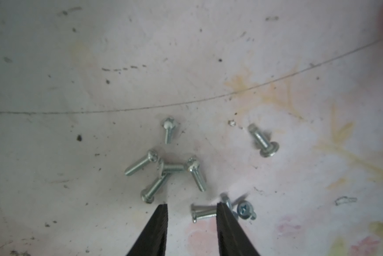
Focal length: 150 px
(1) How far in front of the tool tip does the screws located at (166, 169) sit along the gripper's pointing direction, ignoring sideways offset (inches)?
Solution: 0.3
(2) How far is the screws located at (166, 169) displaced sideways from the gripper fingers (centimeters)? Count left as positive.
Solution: 1.6
